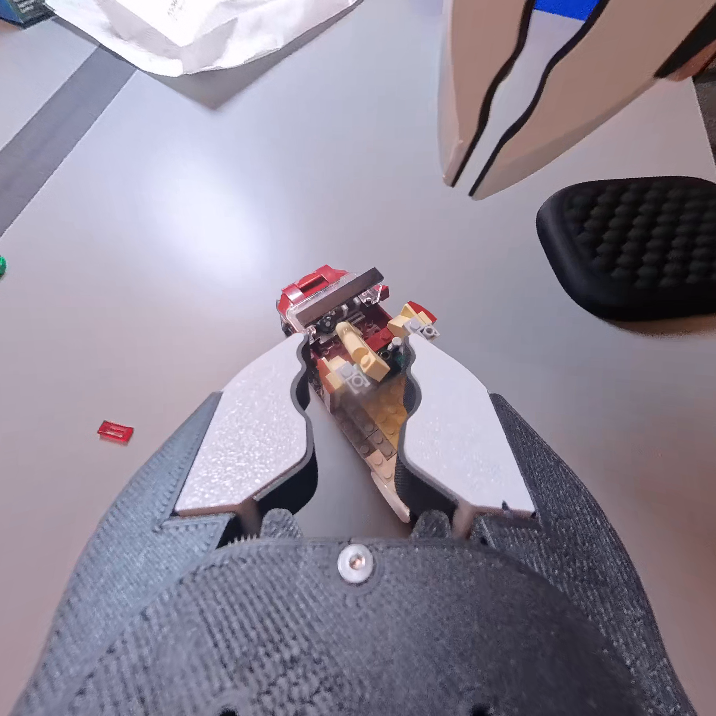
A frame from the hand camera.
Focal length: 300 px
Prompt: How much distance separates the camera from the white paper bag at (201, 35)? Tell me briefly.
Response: Close to 26.2cm.

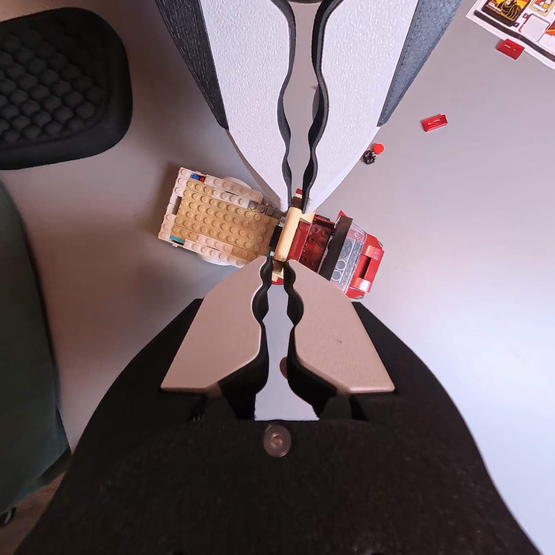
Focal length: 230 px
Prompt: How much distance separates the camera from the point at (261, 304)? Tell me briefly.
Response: Close to 10.5cm.

